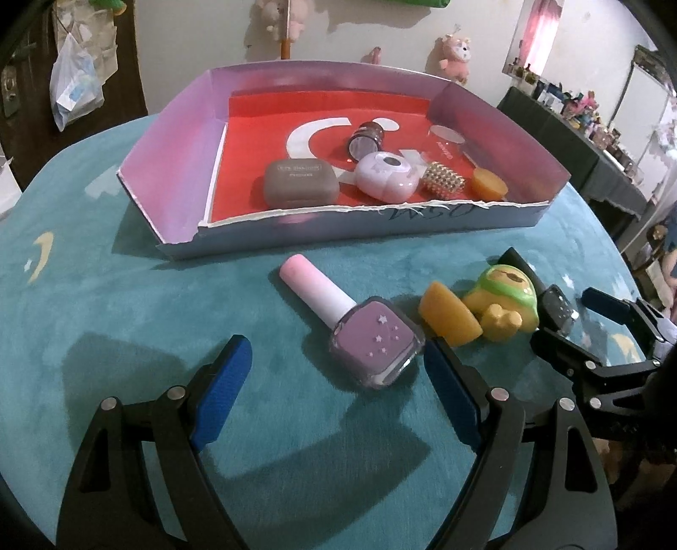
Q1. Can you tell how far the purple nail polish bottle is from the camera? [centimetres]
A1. 10.8

